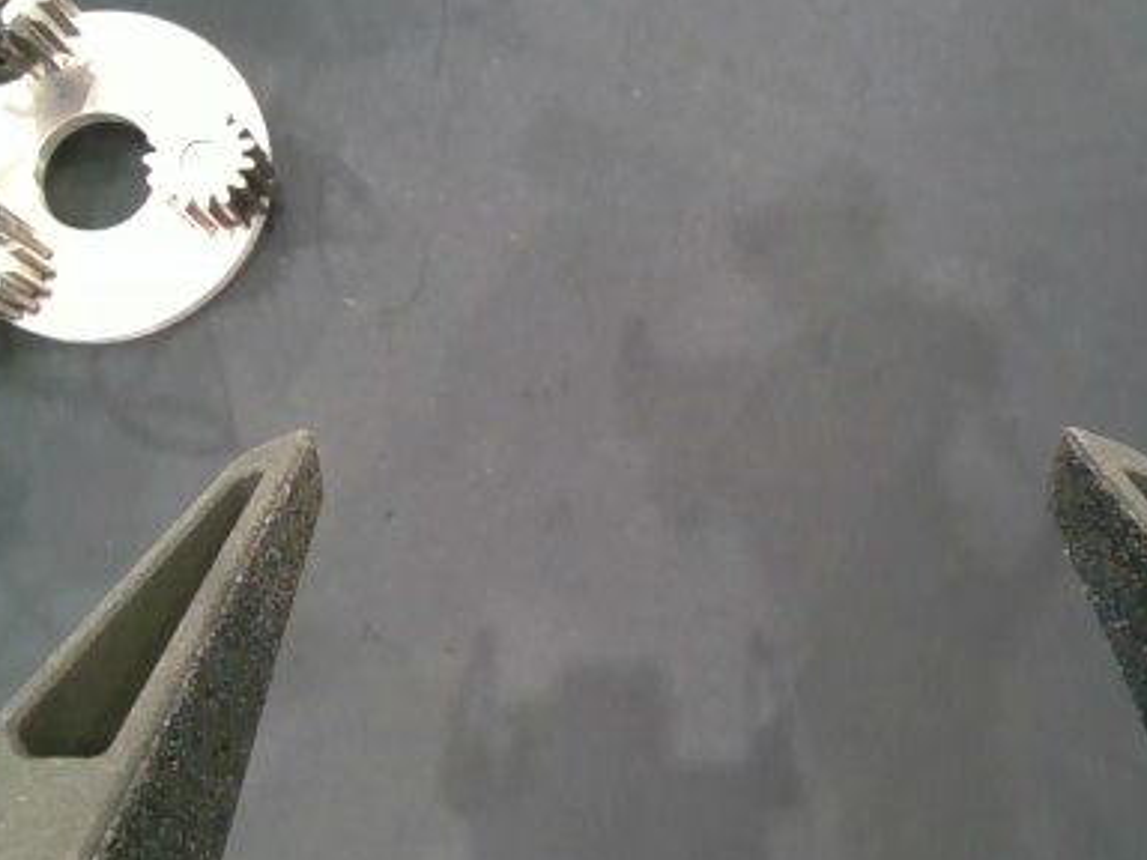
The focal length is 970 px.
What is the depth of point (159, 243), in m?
0.385
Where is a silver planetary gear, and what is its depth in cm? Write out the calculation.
Location: (213, 177)
Edges: (159, 196), (271, 164)
Size in pixels = sqrt((271 - 159)^2 + (196 - 164)^2) = 116 px
Actual size: about 4.6 cm
Depth = focal length * actual size / size in pixels = 970 * 4.6 / 116 = 38.5 cm
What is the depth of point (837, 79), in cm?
39.8
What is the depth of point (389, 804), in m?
0.362
